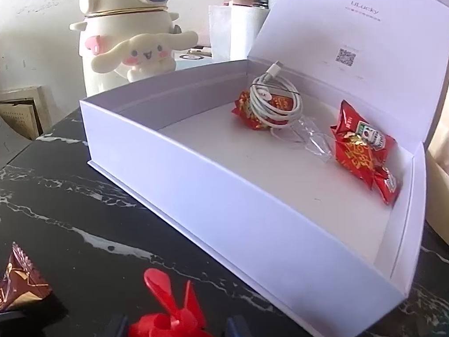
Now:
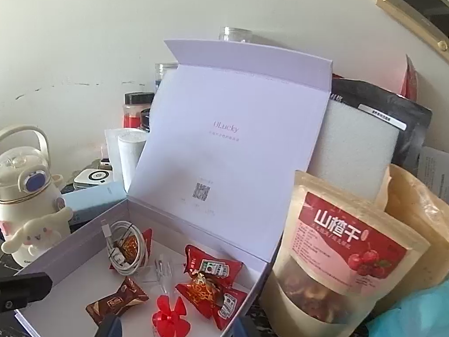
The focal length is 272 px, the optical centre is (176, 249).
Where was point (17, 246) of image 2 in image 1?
[113, 64]
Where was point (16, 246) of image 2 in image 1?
[111, 64]
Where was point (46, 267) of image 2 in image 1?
[150, 98]
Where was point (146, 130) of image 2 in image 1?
[262, 7]
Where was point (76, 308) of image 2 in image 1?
hidden
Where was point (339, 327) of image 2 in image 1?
out of view
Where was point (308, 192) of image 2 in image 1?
out of view
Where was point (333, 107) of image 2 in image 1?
out of view
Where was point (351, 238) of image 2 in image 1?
out of view
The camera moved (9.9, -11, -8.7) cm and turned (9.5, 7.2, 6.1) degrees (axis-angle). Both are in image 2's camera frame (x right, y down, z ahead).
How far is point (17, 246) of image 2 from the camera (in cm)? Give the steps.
Match in image 1: (113, 64)
Lens distortion: too large to triangulate
Estimated depth: about 28.1 cm
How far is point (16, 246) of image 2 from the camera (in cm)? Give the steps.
Match in image 1: (111, 64)
Lens distortion: too large to triangulate
Estimated depth: about 28.0 cm
